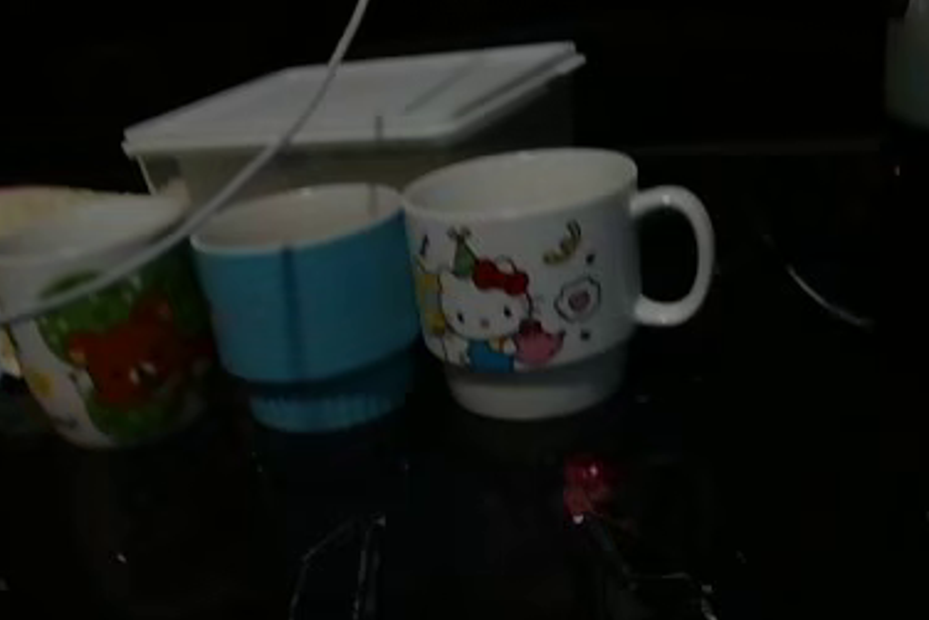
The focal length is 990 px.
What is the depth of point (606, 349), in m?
0.356
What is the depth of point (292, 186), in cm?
44.7
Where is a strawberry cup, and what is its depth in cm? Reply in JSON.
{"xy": [97, 337], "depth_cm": 38.3}
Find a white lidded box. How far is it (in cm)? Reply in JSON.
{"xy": [354, 114], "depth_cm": 42.0}
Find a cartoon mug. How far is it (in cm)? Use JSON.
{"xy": [537, 280], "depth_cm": 33.6}
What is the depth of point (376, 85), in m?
0.471
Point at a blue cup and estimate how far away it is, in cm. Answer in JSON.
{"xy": [315, 305], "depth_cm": 36.3}
